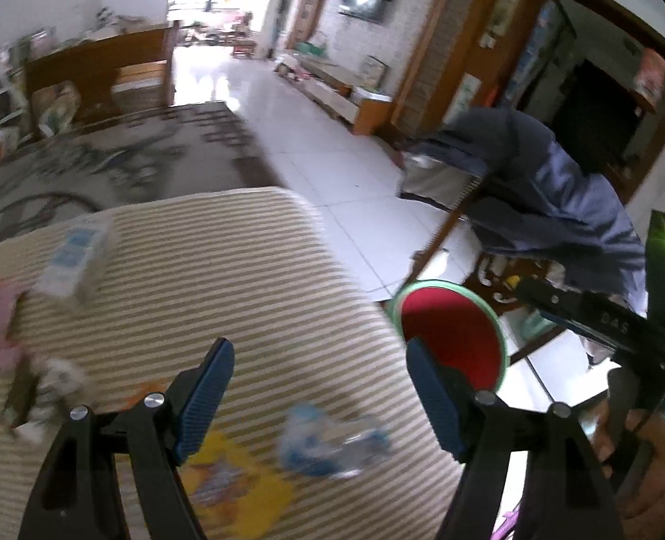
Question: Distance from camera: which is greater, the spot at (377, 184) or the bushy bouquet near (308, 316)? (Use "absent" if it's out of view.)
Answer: absent

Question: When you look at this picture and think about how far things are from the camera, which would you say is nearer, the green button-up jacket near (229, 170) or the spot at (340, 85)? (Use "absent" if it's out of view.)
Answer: absent

Question: Next, the distance between the white-and-blue carton near (76, 263) and the spot at (96, 139). A rough figure will do. (Use "absent" if it's out of view.)
Answer: 37 cm

